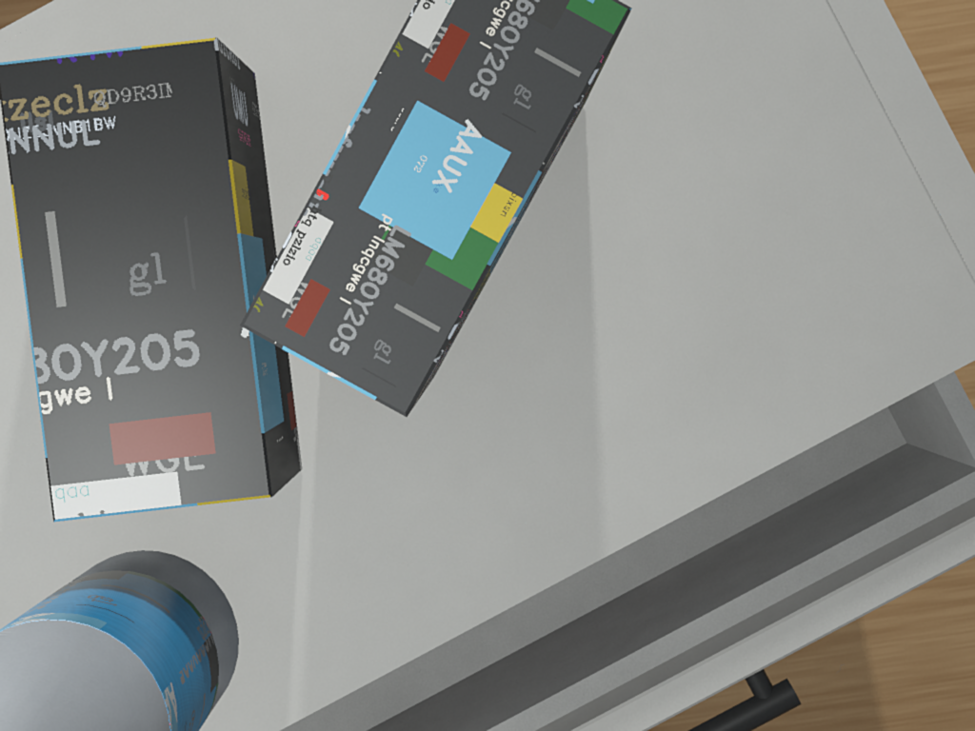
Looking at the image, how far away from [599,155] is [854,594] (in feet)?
0.55

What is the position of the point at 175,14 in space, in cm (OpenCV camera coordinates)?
(-9.9, -11.1, 53.0)

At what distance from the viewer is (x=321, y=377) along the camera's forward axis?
0.54 meters

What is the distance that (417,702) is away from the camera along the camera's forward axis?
0.68m

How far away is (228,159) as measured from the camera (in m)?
0.46

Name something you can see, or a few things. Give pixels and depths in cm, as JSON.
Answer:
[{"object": "box", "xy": [148, 277], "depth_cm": 45.9}]

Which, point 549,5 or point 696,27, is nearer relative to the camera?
point 549,5

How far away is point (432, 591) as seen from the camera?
538 millimetres

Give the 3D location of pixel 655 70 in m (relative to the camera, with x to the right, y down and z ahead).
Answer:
(0.053, -0.094, 0.531)

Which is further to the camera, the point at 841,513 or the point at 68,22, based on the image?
the point at 841,513

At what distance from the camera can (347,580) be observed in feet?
1.76

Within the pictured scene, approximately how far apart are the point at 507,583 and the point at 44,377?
0.17 meters

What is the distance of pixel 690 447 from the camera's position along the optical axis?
0.54 meters

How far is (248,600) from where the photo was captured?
0.54 m

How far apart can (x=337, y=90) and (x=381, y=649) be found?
18.0 centimetres

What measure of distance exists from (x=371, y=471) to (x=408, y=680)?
0.17m

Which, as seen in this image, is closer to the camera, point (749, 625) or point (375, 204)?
point (375, 204)

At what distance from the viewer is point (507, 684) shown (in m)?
0.63
